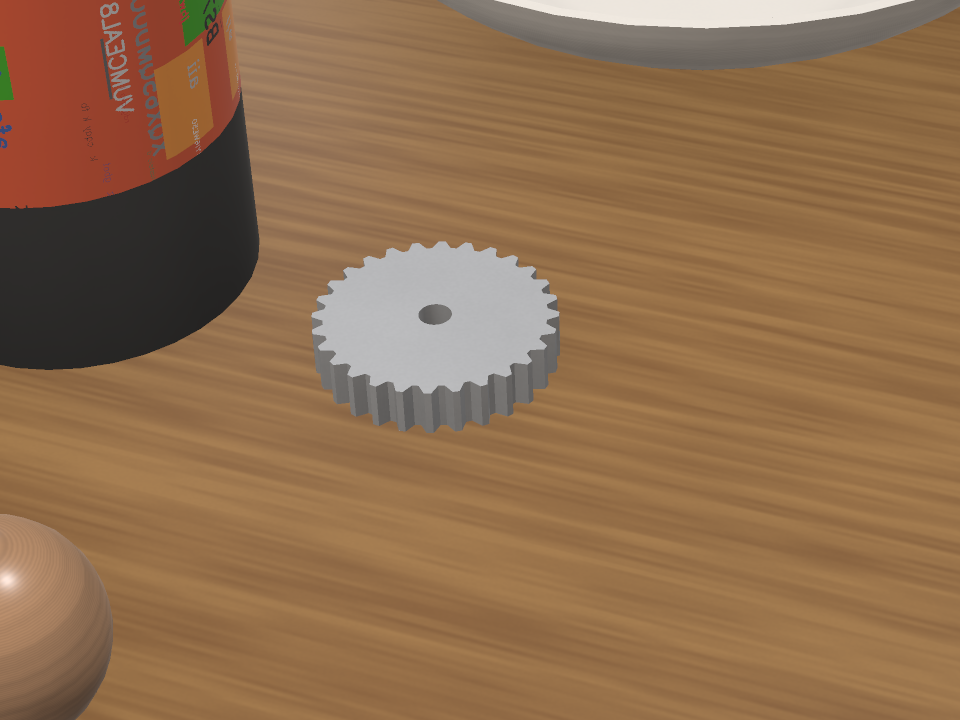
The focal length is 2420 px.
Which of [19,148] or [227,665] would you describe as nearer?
[227,665]

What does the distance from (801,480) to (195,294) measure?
129 mm

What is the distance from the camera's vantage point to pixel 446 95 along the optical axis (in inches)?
22.19

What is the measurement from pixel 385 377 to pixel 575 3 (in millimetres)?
154

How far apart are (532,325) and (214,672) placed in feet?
0.331

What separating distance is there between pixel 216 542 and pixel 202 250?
7.0 centimetres

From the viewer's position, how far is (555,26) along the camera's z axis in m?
0.522

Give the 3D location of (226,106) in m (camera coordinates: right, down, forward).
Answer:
(-0.051, -0.051, 0.482)

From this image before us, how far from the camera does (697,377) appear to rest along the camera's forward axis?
0.480 m

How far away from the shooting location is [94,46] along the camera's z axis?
0.446 meters

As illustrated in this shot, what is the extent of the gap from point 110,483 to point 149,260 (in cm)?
4.7

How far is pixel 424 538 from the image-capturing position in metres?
0.446

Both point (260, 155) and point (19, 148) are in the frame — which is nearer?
point (19, 148)

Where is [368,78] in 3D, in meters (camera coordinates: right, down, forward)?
(-0.026, -0.066, 0.571)

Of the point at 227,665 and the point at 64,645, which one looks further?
the point at 227,665

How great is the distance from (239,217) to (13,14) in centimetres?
7.8

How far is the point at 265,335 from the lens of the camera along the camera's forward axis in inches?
19.52

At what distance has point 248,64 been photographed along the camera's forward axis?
57.8cm

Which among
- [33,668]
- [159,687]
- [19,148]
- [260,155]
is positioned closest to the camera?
[33,668]

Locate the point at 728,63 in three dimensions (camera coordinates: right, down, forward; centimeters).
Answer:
(5.5, -6.5, 53.2)

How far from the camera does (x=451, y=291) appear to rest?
488 mm

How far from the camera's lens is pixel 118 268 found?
1.567ft

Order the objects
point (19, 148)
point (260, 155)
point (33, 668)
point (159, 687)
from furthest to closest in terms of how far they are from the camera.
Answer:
point (260, 155), point (19, 148), point (159, 687), point (33, 668)
